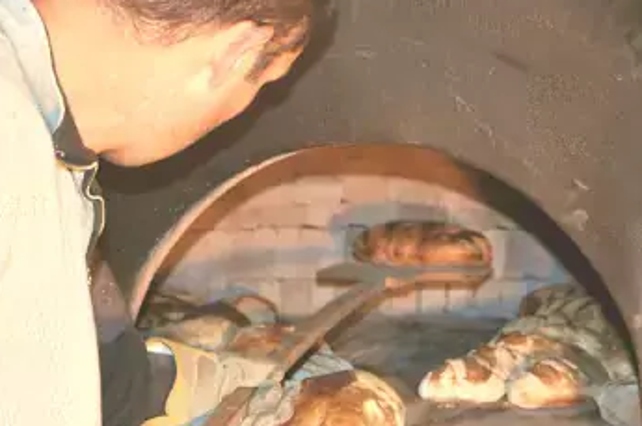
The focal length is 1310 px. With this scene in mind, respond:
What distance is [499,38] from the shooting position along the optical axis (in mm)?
2348

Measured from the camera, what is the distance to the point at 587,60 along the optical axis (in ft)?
7.58

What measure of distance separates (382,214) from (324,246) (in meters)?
0.19

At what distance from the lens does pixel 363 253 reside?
3.61m

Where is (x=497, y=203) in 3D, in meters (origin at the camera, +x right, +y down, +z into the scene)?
(0.50, -0.03, 3.68)

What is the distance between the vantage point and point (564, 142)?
2.37 metres

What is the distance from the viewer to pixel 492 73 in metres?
2.37

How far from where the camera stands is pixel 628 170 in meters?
2.33

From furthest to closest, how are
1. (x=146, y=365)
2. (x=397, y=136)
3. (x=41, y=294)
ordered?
(x=397, y=136)
(x=146, y=365)
(x=41, y=294)

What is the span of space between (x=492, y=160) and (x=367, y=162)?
1.31 meters

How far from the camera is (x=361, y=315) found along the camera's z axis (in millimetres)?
3747

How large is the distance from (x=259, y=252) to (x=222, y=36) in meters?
2.41

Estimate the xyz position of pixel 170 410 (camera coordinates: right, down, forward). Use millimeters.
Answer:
(-254, 332, 2189)

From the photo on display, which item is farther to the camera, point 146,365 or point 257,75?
point 146,365

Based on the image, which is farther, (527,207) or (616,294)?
(527,207)

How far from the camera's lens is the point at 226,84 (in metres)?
1.45

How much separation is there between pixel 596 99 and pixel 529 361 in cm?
95

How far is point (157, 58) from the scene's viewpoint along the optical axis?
138 cm

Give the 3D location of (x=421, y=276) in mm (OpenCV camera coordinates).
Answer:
(253, 159, 3286)

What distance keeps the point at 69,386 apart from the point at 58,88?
302mm

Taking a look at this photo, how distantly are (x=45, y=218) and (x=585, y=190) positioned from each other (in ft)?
4.42

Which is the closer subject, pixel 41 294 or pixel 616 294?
pixel 41 294

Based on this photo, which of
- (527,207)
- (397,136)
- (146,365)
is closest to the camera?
(146,365)
